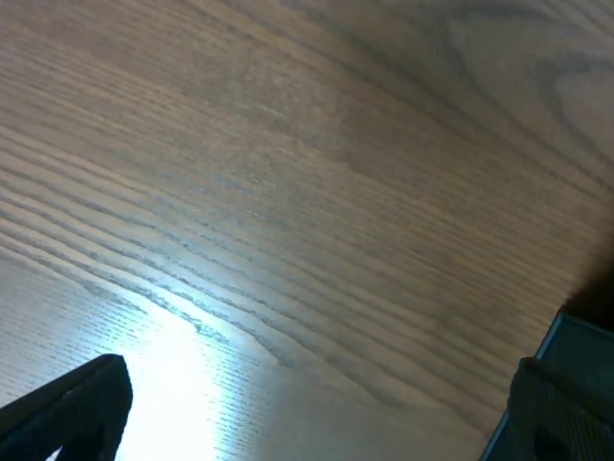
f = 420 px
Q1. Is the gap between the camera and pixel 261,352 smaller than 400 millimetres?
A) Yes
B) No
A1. A)

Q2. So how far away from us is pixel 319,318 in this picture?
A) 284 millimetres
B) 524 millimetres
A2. A)

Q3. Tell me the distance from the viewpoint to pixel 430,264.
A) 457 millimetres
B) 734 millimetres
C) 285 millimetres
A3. C)

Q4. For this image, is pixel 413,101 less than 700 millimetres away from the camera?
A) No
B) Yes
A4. B)

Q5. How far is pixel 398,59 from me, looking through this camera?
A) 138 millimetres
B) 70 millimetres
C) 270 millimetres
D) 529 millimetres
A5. C)

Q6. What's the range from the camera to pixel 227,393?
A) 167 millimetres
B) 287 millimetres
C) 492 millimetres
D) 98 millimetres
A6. B)

